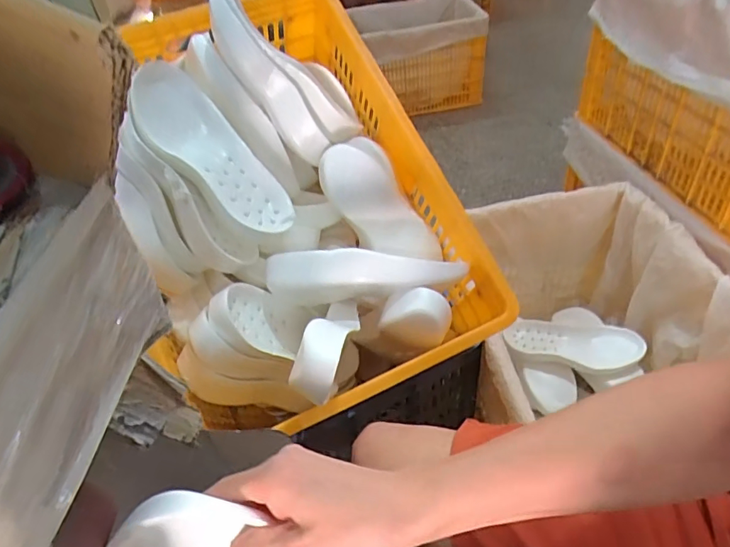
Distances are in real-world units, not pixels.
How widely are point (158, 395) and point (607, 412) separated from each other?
1.303ft

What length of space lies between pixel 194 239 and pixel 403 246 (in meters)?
0.315

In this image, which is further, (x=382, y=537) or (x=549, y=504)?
(x=549, y=504)

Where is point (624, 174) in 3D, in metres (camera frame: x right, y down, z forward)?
(0.642, -0.245, 1.196)

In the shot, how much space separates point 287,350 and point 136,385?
9.42 inches

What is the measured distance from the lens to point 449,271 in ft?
2.152

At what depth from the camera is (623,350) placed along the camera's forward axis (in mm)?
1088

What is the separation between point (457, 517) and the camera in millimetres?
290

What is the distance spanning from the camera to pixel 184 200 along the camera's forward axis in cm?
63.8

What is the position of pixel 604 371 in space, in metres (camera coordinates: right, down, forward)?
(0.532, 0.219, 1.074)

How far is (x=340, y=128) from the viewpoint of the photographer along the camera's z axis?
2.558ft

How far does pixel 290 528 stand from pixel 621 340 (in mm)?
1024

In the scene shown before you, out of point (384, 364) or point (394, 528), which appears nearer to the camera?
point (394, 528)

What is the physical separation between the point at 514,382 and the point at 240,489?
0.537 m

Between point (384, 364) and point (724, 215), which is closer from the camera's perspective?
point (384, 364)

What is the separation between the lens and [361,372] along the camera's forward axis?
0.887 m

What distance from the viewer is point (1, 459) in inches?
7.85

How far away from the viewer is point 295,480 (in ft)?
0.947

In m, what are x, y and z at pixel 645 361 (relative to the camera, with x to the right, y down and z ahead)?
(0.620, 0.196, 1.069)

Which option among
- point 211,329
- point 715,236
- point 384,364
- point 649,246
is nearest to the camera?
point 211,329

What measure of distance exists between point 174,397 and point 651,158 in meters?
1.175

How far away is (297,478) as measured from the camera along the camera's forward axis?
0.952 ft

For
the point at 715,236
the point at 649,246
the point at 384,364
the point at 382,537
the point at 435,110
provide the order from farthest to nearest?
1. the point at 435,110
2. the point at 649,246
3. the point at 715,236
4. the point at 384,364
5. the point at 382,537
